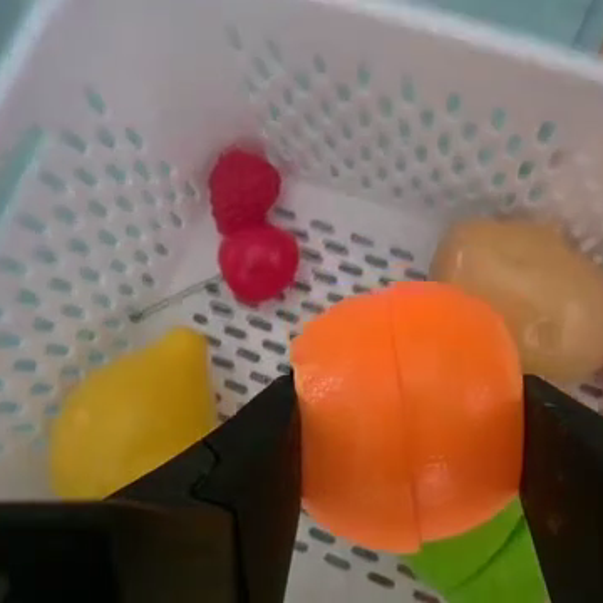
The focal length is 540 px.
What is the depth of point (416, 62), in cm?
11.7
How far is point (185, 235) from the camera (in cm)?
18.5
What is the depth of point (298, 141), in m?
0.165
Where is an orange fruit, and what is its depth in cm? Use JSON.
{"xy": [407, 362], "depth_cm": 8.9}
